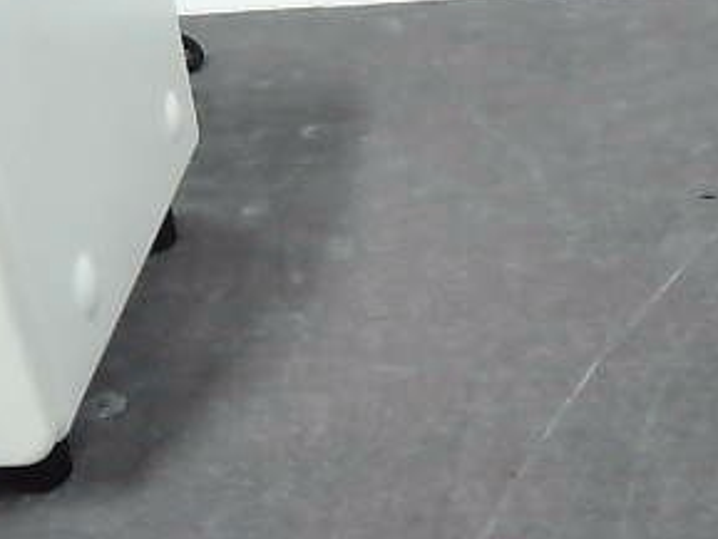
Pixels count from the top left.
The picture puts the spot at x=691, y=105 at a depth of 52.2 centimeters.
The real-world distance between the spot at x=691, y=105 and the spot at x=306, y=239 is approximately 20.2 centimeters.
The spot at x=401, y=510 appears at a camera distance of 30.2 centimeters.
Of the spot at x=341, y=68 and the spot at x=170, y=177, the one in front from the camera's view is the spot at x=170, y=177.
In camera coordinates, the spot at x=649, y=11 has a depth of 64.5 centimeters.
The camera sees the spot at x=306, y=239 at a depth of 44.3 centimeters.
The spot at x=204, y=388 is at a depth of 36.0 centimeters.
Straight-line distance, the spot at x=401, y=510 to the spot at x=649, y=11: 43.2 centimeters.
